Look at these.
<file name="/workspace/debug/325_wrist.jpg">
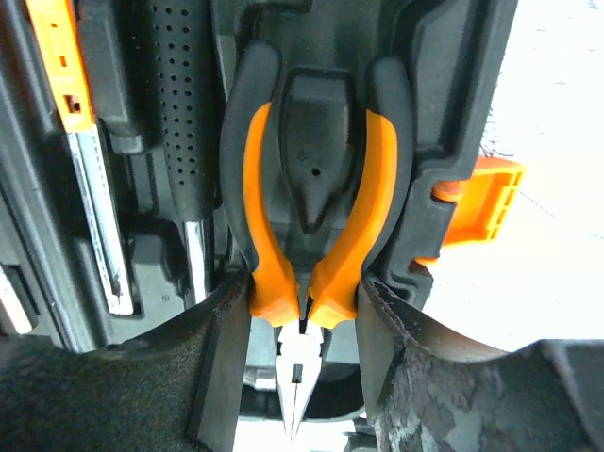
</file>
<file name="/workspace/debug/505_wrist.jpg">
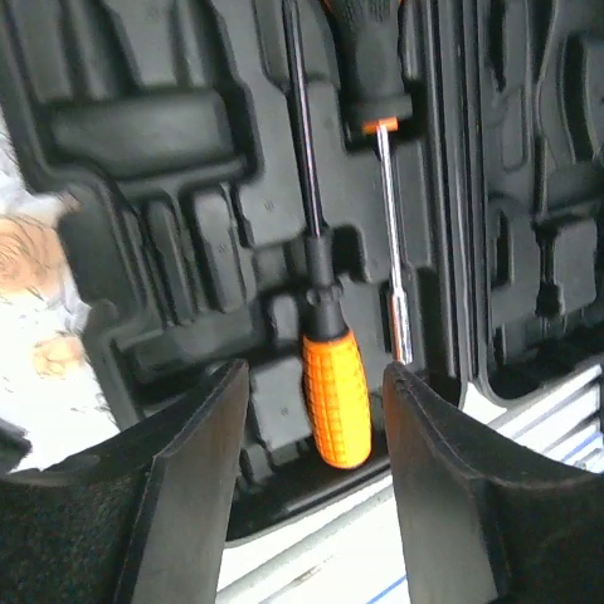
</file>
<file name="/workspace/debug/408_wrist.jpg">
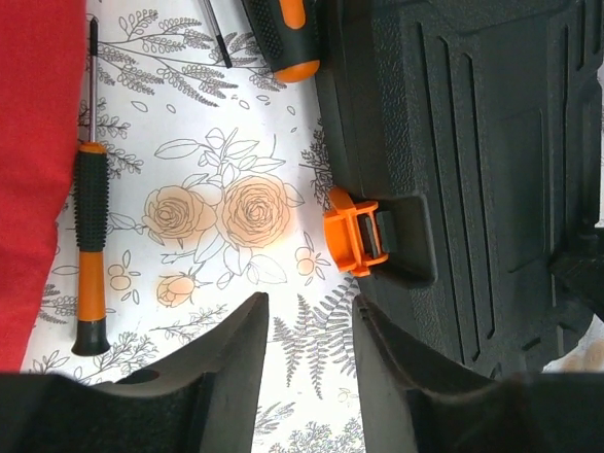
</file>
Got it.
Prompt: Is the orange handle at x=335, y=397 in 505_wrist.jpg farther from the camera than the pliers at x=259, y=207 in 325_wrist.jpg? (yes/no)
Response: Yes.

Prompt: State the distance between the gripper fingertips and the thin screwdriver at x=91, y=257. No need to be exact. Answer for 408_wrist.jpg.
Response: About 0.10 m.

